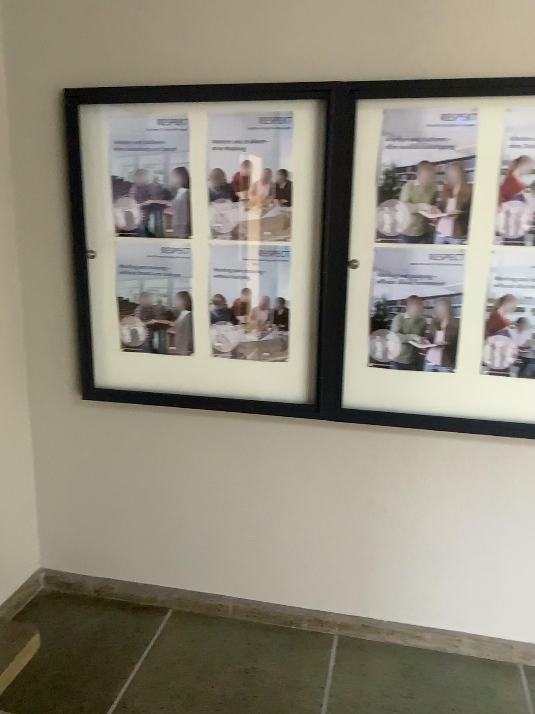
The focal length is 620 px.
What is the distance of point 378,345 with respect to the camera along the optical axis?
2.16m

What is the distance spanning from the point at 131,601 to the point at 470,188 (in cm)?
204

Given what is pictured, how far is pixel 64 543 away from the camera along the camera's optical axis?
2.65 metres

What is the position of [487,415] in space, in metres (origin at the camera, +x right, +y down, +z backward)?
(0.76, 0.20, -2.13)

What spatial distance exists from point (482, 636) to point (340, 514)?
69 centimetres

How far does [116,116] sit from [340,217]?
0.87 m

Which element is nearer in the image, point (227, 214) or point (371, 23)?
point (371, 23)

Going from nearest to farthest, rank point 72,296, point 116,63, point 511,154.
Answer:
point 511,154 < point 116,63 < point 72,296

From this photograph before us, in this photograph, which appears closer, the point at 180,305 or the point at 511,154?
the point at 511,154

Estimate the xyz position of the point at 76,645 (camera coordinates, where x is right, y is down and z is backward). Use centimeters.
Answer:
(-71, 107, -230)

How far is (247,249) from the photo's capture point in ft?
7.17

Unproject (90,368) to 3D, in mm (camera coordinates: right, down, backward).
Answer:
(-694, 47, -2420)

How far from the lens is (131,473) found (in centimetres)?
250

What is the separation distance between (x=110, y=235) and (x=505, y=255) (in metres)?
1.39

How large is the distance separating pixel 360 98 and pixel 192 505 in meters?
1.62

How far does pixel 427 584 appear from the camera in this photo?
232 cm

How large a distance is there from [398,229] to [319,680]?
1.57 m

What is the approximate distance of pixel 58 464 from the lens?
2561mm

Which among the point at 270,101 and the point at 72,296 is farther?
the point at 72,296

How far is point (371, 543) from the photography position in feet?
7.67

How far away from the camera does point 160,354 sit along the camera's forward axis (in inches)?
92.6

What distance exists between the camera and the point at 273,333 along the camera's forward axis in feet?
7.34

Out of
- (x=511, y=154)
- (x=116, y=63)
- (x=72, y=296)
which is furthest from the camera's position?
(x=72, y=296)
